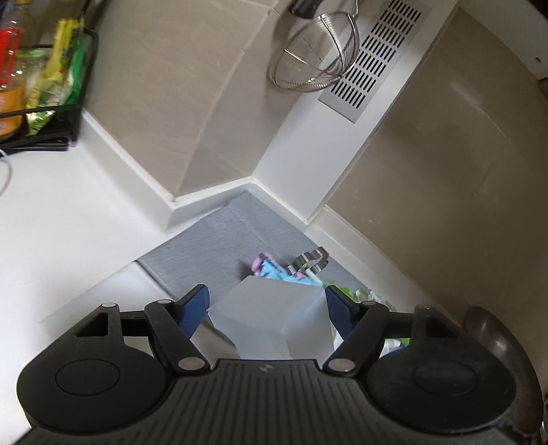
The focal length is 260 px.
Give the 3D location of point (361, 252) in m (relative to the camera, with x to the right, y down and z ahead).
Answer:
(0.233, 0.064, 0.618)

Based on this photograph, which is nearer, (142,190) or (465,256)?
(142,190)

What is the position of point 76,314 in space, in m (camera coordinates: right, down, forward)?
(-0.196, 0.088, 0.193)

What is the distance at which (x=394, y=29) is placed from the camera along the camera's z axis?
316 millimetres

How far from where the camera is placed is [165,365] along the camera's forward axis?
0.061m

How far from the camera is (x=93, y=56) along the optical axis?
0.938 ft

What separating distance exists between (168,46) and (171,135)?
132mm

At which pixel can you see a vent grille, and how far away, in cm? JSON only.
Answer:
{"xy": [373, 58], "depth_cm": 35.7}

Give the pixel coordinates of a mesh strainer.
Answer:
(312,58)

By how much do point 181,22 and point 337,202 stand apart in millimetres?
520

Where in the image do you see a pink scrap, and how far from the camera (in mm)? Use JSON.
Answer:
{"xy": [259, 265], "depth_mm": 342}

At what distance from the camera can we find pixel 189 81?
272 millimetres

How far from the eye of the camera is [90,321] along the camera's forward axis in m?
0.075

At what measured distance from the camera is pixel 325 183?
479 mm

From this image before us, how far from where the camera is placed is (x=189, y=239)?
14.13 inches

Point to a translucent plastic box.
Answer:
(274,315)

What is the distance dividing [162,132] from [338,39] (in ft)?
0.903

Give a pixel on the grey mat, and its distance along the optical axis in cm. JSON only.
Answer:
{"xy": [206, 246], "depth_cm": 36.8}

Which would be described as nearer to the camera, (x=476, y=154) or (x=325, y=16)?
(x=325, y=16)

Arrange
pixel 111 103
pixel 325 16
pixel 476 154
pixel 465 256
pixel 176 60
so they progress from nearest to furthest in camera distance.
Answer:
pixel 325 16
pixel 176 60
pixel 111 103
pixel 476 154
pixel 465 256

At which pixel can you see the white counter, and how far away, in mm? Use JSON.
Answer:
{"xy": [69, 205], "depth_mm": 286}

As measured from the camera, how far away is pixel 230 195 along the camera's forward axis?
1.549 ft

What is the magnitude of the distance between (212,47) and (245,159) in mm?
223
